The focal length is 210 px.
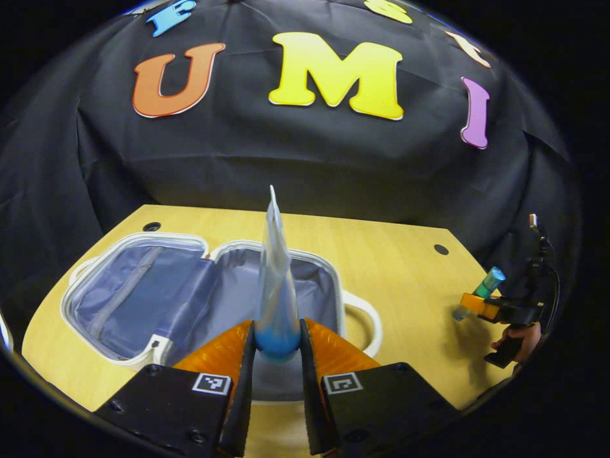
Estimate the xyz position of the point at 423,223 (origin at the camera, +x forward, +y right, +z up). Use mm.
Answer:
(623, 409, 23)

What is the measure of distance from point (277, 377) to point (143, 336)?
0.588 ft

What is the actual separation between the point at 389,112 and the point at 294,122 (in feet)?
0.832

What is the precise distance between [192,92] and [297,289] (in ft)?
2.006

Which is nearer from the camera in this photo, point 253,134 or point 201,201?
point 253,134

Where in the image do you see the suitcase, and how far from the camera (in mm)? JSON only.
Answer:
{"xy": [205, 296], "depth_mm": 251}

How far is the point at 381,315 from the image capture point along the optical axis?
31.5 cm

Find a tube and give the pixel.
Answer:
(275, 283)

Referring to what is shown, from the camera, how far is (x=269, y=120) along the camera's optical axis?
44.2 centimetres

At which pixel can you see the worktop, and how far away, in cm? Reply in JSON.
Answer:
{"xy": [406, 257], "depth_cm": 47.5}

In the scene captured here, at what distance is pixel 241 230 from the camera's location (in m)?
0.494

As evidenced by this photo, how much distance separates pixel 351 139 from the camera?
471 mm

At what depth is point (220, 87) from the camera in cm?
38.1

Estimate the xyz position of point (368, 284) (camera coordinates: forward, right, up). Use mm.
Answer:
(384, 128, -124)

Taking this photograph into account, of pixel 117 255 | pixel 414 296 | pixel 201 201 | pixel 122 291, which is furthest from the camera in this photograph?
pixel 201 201

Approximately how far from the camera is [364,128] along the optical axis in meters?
0.455

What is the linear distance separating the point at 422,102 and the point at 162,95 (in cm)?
73.6

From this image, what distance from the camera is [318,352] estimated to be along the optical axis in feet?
0.295

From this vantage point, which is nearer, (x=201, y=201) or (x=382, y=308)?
(x=382, y=308)

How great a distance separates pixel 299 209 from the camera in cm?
58.9
